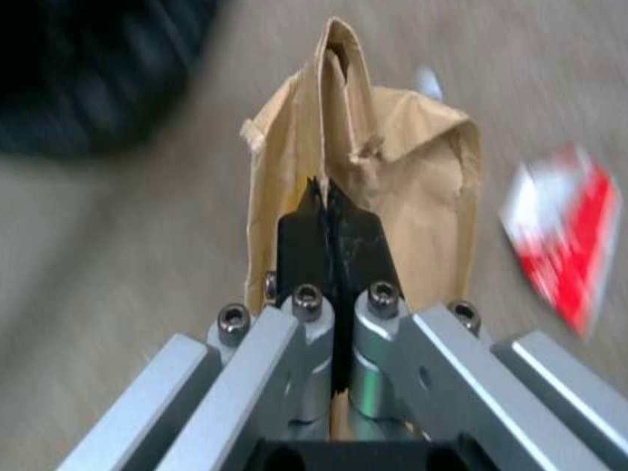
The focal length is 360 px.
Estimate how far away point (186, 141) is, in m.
0.52
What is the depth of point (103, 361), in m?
0.41
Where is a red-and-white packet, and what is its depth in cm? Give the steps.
Location: (564, 202)
Edge pixels: (542, 296), (577, 146)
Span in pixels = √((577 - 542)² + (296 - 146)²) = 154 px
Physical span ≈ 17.6 cm
Depth = focal length · physical span / span in pixels = 360 · 17.6 / 154 = 41.1 cm
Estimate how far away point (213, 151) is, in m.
0.51
